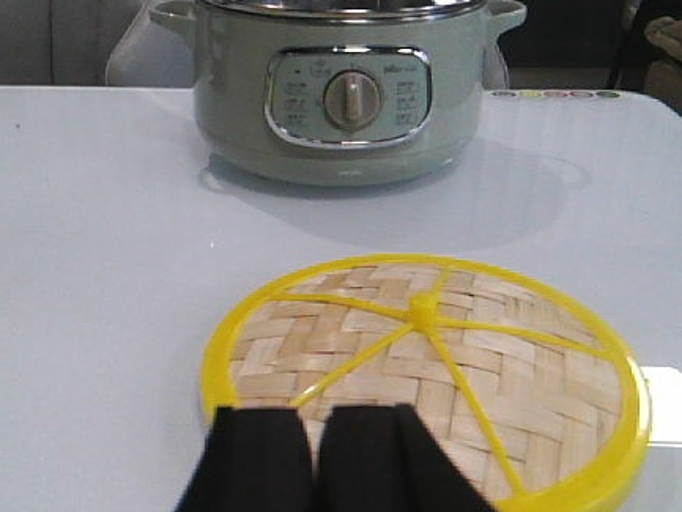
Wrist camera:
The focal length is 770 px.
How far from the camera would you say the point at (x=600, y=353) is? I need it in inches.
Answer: 15.6
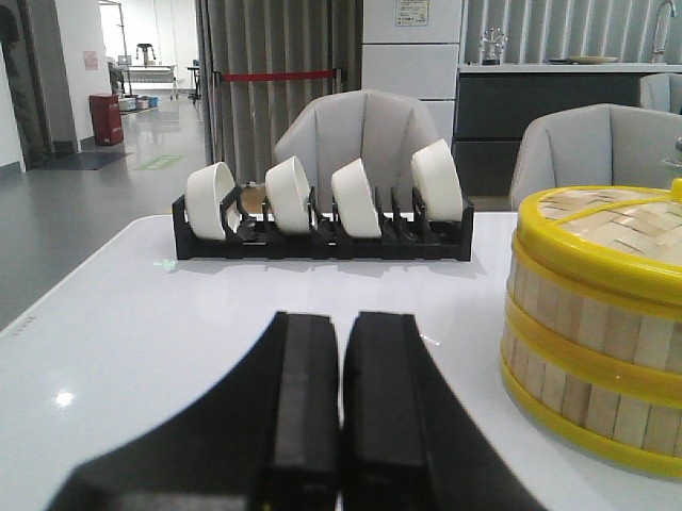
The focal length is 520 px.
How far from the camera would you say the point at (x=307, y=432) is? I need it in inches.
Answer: 3.1
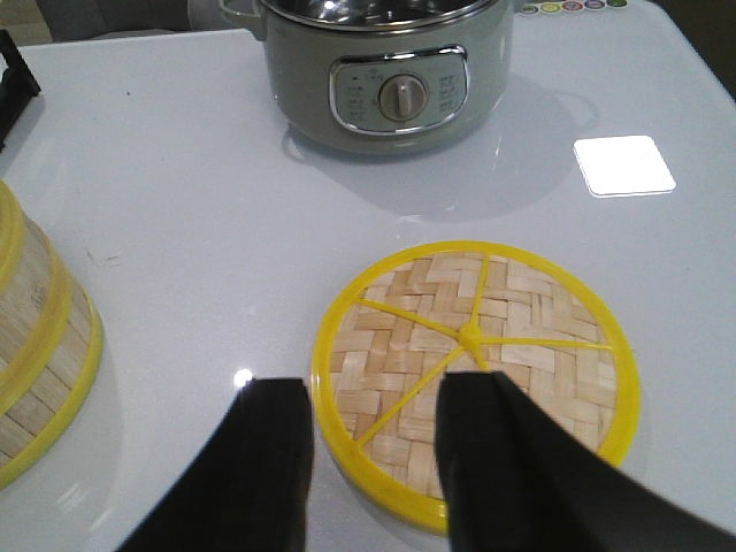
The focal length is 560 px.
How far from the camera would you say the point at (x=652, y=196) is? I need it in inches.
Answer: 20.1
